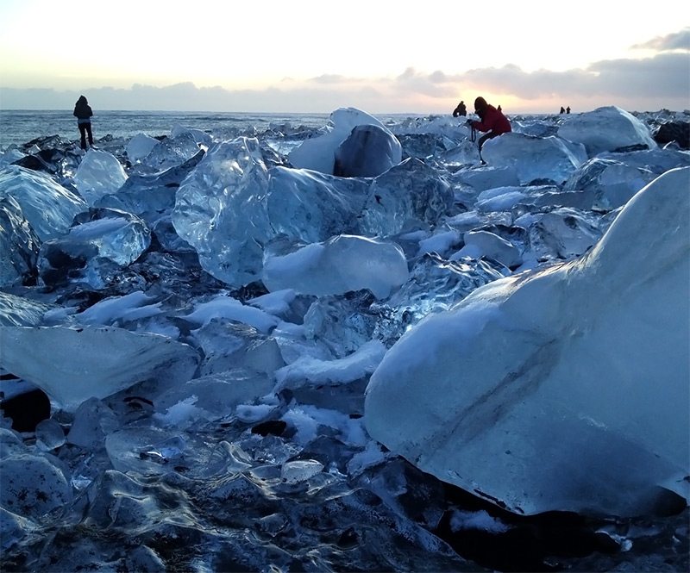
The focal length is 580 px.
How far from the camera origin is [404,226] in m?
3.27

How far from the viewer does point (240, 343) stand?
186 cm

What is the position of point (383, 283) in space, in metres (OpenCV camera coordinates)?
(0.15, -0.01, 2.24)

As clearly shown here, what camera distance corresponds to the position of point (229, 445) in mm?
1382

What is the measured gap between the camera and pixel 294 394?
5.35 ft

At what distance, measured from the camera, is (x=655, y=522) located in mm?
1012

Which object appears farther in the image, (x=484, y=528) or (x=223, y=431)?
(x=223, y=431)

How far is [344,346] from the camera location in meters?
1.90

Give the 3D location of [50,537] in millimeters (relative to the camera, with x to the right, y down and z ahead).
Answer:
(-500, 426, 986)

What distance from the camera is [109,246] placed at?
10.1ft

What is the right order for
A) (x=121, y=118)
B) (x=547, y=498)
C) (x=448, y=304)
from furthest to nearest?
(x=121, y=118) > (x=448, y=304) > (x=547, y=498)

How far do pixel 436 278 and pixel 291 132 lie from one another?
13245 millimetres

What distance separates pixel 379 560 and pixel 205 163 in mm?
2633

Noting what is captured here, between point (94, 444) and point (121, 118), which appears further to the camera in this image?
point (121, 118)

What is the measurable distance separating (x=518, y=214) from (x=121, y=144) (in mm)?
10705

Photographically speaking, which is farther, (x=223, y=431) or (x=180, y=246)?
(x=180, y=246)

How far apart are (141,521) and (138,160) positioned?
7.59m

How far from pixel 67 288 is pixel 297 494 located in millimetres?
2063

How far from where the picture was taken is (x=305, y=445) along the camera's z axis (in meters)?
1.41

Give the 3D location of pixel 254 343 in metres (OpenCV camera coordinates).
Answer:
(-0.28, 0.18, 1.83)

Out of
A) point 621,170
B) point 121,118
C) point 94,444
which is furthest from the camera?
point 121,118

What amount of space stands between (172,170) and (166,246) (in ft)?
3.72

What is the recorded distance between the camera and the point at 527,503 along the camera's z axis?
3.43ft
